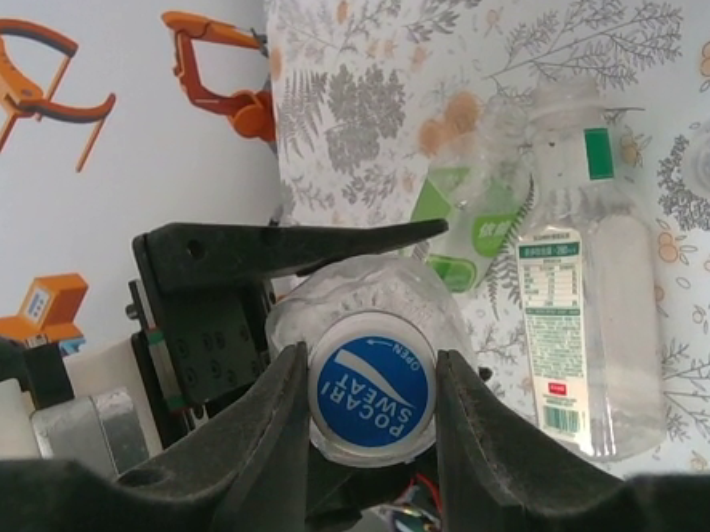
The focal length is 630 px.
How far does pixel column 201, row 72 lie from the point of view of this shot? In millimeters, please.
Roughly 816 mm
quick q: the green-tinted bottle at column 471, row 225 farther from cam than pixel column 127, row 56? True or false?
False
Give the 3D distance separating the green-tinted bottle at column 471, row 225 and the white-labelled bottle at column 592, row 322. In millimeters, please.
Roughly 118 mm
